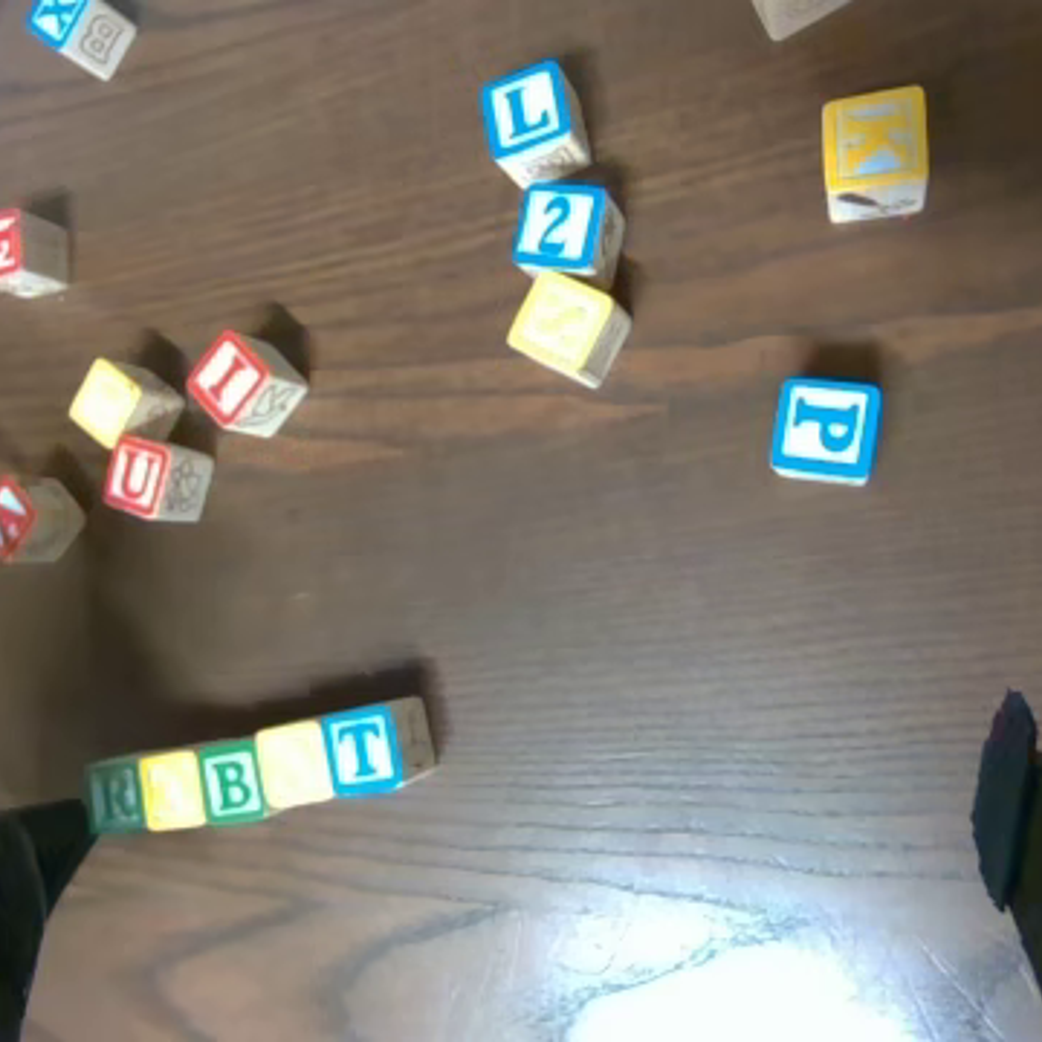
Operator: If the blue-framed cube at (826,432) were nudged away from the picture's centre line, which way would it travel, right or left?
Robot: right
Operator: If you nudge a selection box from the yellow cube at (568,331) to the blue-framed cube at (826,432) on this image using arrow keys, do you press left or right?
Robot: right
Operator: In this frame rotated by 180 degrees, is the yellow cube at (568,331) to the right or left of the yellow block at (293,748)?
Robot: left
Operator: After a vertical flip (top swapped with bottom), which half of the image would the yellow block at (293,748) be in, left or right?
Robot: left
